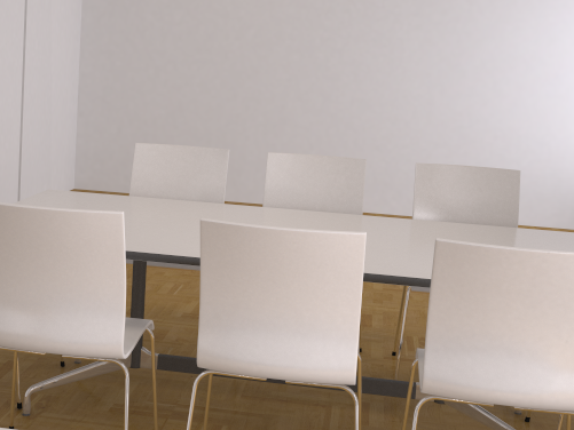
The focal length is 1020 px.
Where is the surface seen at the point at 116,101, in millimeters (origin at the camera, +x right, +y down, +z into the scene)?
(-1600, -1069, 9407)

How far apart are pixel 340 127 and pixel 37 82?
2.76 meters

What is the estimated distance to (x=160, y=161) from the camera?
16.4ft

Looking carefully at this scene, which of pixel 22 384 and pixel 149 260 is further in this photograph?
pixel 22 384

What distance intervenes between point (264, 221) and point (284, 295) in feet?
4.02

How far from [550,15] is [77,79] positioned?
4267 mm

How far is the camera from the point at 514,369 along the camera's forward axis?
296cm

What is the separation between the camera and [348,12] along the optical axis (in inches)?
358

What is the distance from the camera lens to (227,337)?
9.96 ft

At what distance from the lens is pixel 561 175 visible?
9159 millimetres

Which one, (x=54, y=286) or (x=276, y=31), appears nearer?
(x=54, y=286)

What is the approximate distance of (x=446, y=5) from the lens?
901 cm

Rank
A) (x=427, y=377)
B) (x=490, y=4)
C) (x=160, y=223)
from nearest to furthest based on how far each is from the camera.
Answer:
(x=427, y=377) < (x=160, y=223) < (x=490, y=4)

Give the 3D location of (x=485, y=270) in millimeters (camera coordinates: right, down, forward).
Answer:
(537, 149, 2870)

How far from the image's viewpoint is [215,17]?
9208 mm

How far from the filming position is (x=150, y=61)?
932 centimetres

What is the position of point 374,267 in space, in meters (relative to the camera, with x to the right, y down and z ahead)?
(0.28, 0.17, 3.44)

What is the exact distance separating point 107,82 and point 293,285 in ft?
22.3

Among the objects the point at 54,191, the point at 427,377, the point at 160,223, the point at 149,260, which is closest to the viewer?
the point at 427,377

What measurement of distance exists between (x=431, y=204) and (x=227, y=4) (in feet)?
15.9

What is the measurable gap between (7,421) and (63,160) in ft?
18.6

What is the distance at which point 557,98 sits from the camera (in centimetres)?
906

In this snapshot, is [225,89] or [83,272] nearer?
[83,272]
